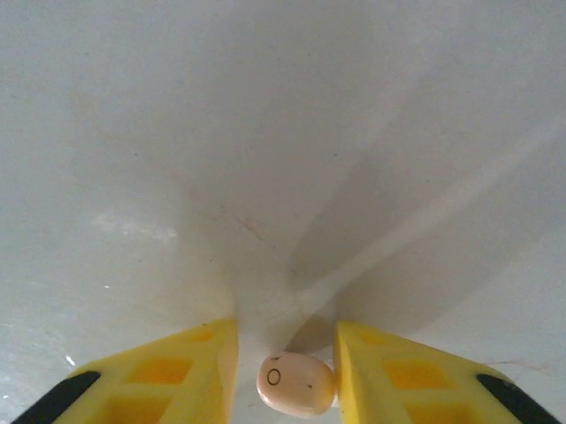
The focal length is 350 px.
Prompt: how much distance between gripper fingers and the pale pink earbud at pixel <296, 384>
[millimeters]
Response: 12

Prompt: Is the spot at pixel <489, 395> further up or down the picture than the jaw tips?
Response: down

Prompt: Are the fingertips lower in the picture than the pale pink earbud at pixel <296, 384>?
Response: no

